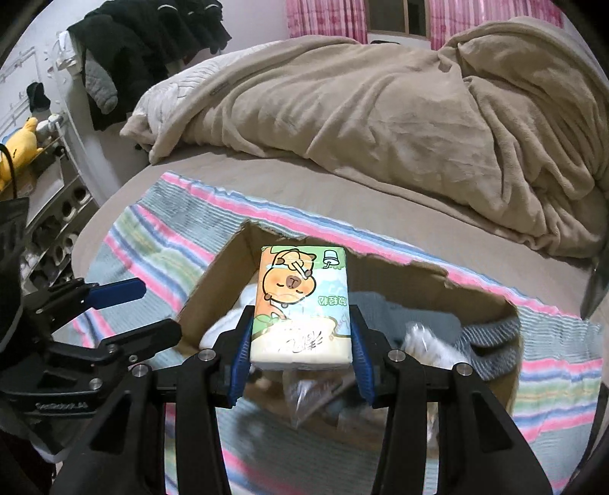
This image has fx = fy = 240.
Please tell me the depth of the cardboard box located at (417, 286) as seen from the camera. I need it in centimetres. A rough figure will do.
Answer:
16
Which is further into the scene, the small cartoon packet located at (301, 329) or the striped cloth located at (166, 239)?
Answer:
striped cloth
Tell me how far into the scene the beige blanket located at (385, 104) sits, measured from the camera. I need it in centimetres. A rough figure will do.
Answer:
29
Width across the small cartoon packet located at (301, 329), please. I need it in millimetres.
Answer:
43
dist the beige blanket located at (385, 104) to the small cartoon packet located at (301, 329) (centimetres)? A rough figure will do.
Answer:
35
